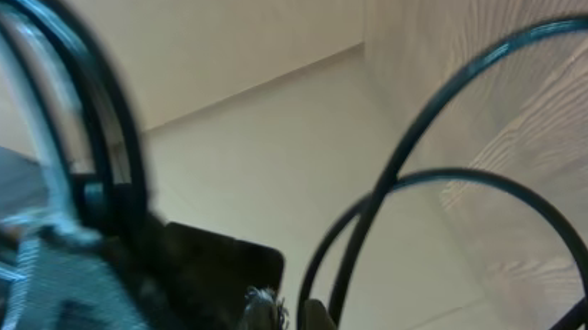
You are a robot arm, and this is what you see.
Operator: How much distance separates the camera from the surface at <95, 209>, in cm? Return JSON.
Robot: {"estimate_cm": 8.4}
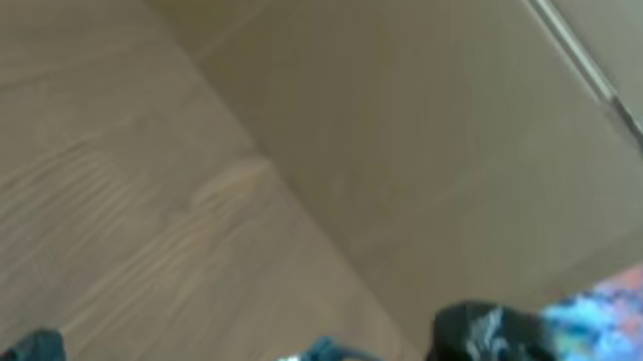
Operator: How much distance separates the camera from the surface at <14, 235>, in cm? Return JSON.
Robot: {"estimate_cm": 50.3}
